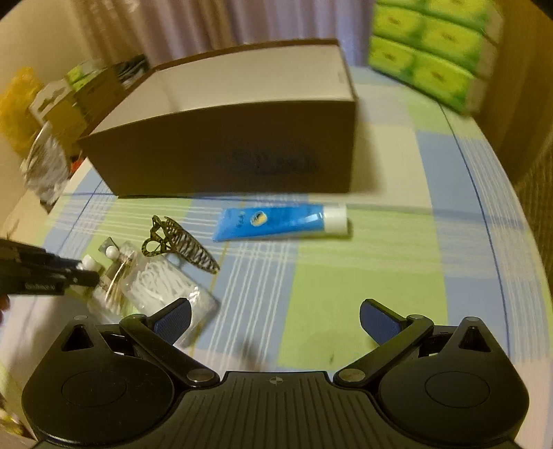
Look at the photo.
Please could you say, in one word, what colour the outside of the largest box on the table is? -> Brown
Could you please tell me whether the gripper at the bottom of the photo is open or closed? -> The gripper is open.
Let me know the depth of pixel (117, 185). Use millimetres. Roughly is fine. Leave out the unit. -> 320
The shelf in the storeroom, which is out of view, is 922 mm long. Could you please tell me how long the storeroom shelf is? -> The storeroom shelf is 922 mm long.
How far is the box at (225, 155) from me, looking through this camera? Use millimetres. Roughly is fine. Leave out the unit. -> 257
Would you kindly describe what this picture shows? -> A black gripper reaches over a table holding a large brown box, a smaller blue and white item, a dark perforated object and a few other small things, with green packages in the background.
